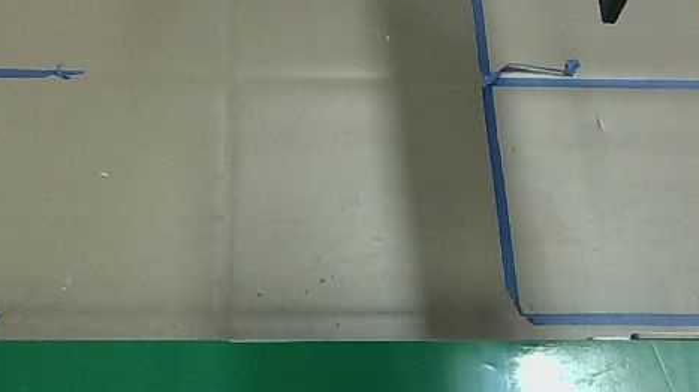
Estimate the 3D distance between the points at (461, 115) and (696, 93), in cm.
22.9
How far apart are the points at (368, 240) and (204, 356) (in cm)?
20.0
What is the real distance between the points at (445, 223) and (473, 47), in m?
0.194
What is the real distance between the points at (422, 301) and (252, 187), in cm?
17.8
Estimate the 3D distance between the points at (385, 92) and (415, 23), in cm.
8.7
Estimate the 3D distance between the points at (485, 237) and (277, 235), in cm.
18.0
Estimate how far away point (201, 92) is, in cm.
96.5
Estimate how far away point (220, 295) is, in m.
0.863
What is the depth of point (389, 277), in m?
0.882
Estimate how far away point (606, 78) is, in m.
0.990
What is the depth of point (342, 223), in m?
0.904
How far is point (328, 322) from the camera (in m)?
0.857
